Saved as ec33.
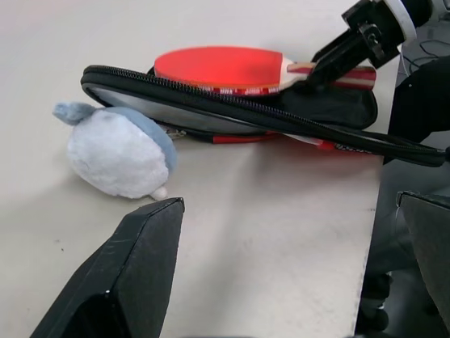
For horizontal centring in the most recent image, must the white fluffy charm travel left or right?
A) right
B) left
A
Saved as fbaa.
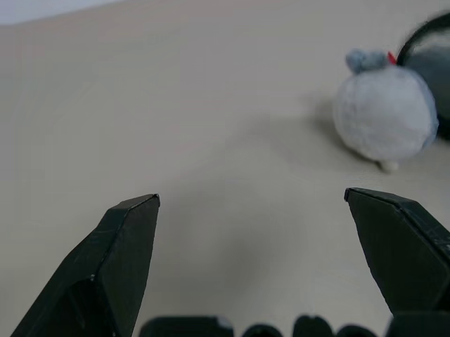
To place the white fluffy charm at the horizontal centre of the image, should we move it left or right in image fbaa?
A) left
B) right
A
